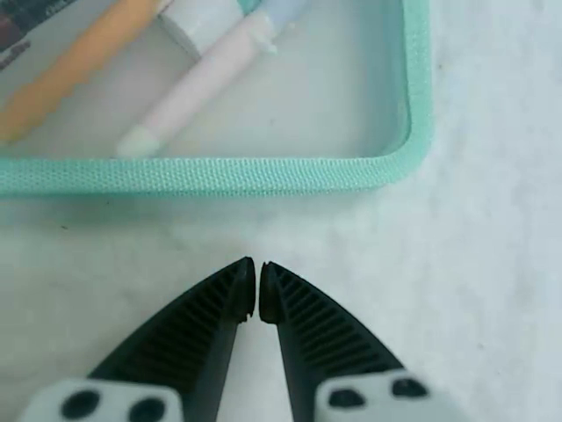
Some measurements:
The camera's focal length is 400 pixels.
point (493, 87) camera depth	16.2 centimeters
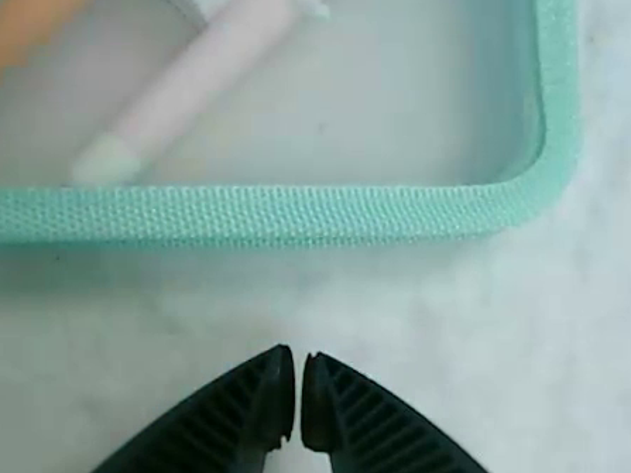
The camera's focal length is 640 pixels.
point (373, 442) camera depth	10.2 centimeters
